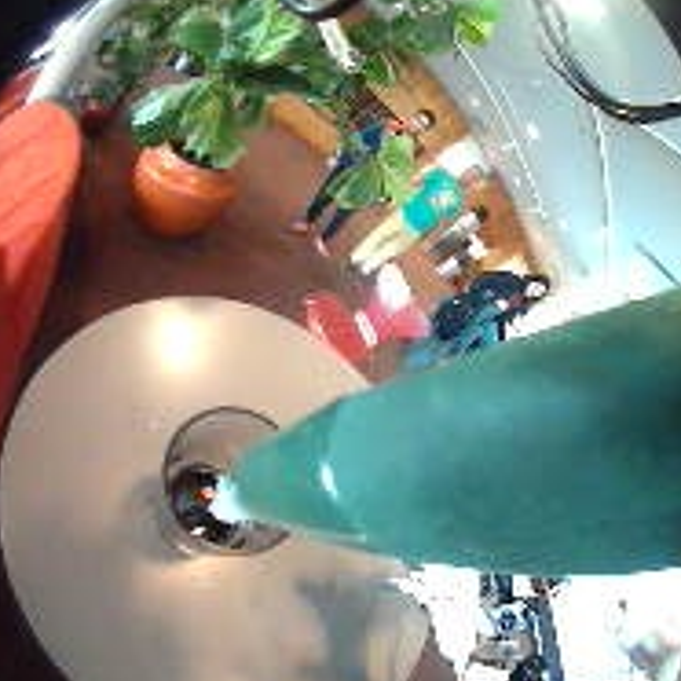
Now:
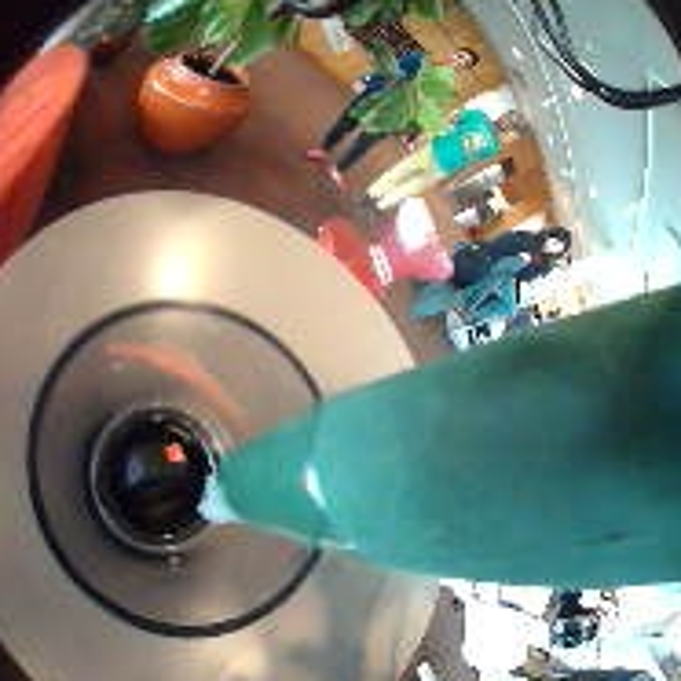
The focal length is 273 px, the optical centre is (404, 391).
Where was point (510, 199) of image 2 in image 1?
[487, 243]
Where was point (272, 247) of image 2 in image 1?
[267, 336]
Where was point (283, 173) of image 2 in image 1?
[272, 249]
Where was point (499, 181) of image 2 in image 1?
[475, 228]
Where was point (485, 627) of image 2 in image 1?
[446, 623]
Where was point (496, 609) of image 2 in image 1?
[449, 604]
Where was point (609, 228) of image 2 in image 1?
[583, 256]
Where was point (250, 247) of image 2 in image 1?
[249, 339]
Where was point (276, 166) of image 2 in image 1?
[265, 243]
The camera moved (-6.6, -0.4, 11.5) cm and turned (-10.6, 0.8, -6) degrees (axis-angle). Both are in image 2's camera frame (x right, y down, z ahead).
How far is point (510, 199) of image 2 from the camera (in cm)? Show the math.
In image 1: (487, 243)
Lens distortion: too large to triangulate
Depth by eye ≈ 508.2 cm
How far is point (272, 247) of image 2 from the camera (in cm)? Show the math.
In image 1: (267, 336)
Lens distortion: too large to triangulate
Depth by eye ≈ 42.0 cm
